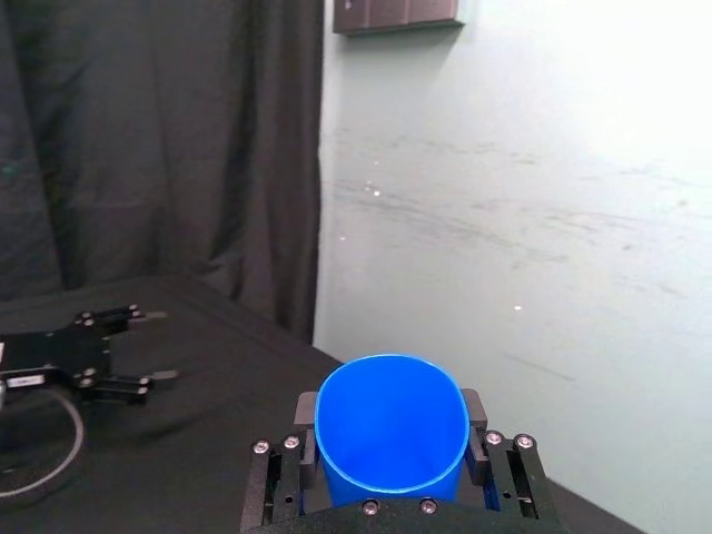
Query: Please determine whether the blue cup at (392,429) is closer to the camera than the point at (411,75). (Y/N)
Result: Y
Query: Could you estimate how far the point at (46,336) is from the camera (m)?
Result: 0.37 meters
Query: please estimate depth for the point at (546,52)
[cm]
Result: 62 centimeters
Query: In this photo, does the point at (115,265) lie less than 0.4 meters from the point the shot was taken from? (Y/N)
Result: N
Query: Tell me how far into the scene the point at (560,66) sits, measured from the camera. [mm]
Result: 610 millimeters
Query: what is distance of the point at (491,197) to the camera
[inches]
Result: 28 inches
